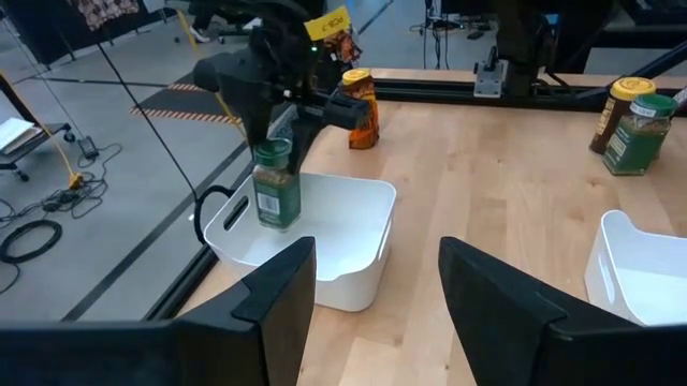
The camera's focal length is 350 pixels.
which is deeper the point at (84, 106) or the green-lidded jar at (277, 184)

the point at (84, 106)

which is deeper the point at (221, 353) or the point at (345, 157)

the point at (345, 157)

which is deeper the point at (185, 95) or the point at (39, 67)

the point at (39, 67)

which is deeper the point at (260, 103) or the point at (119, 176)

the point at (119, 176)

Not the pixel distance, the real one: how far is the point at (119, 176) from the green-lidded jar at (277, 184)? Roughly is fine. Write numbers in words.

two hundred forty-four centimetres

